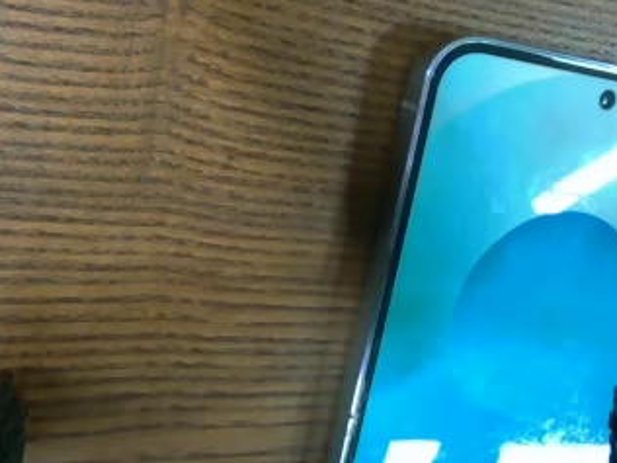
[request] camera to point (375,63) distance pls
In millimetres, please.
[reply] 102 millimetres
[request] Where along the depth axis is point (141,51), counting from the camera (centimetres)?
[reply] 9.1 centimetres
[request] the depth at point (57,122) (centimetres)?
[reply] 9.0 centimetres
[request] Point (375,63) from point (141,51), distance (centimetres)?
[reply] 3.7 centimetres
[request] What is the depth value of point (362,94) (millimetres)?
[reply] 103 millimetres
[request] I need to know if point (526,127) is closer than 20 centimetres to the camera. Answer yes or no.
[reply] yes
